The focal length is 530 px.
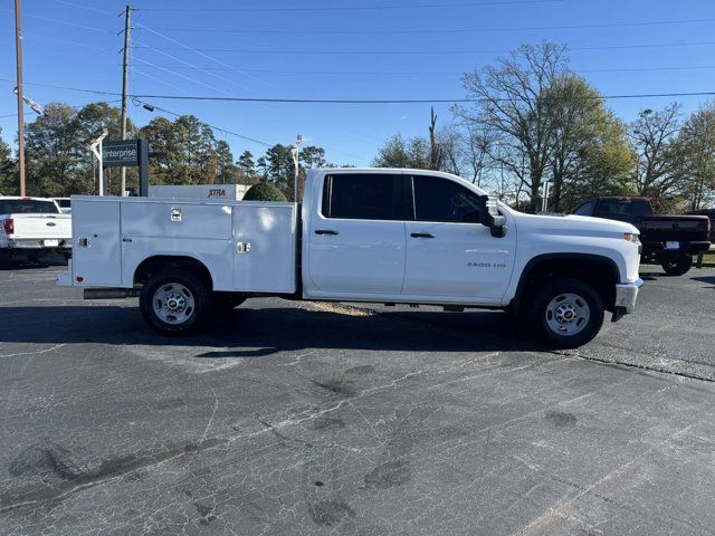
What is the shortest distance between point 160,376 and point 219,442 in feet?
5.74

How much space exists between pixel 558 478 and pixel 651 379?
272 centimetres

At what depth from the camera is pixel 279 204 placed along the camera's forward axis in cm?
640

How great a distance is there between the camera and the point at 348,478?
3.32 metres

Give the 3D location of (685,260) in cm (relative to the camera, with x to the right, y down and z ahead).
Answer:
(893, -20, 1440)

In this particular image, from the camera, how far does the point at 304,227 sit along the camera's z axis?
6.42m

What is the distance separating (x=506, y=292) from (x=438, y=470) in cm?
331

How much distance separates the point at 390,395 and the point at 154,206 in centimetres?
378

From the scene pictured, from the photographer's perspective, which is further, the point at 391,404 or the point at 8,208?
the point at 8,208

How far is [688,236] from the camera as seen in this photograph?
44.8 feet

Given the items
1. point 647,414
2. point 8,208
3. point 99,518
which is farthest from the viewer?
point 8,208

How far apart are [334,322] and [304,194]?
7.52 feet

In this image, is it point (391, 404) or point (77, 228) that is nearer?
point (391, 404)

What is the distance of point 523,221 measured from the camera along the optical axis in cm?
628

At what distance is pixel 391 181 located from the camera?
21.1ft

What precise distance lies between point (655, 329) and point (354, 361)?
4.67 metres

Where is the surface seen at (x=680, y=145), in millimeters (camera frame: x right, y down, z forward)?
(24626, -9314, 40250)

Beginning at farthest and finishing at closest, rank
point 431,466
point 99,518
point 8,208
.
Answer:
point 8,208 → point 431,466 → point 99,518

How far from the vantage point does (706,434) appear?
4070 millimetres

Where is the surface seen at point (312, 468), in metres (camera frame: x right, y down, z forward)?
(-0.29, 1.30, 3.44)

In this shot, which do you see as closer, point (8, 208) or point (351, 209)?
point (351, 209)

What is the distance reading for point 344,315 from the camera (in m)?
8.44

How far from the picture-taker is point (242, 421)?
4.18 m
